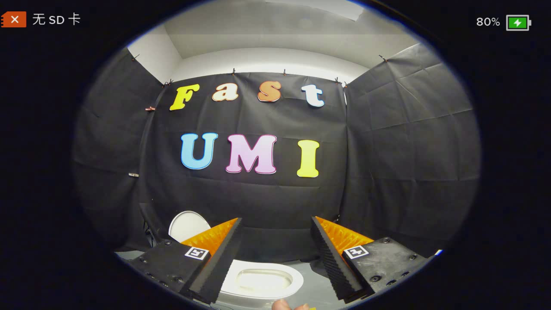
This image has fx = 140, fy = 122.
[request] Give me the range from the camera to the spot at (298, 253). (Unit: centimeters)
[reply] 91.6 centimeters
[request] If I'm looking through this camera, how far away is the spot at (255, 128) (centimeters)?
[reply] 102.6 centimeters
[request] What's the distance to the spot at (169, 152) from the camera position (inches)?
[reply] 35.8 inches
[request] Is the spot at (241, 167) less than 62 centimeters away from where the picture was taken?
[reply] No
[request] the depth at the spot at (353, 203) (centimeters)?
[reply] 92.7 centimeters
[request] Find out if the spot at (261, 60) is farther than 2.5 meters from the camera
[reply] No
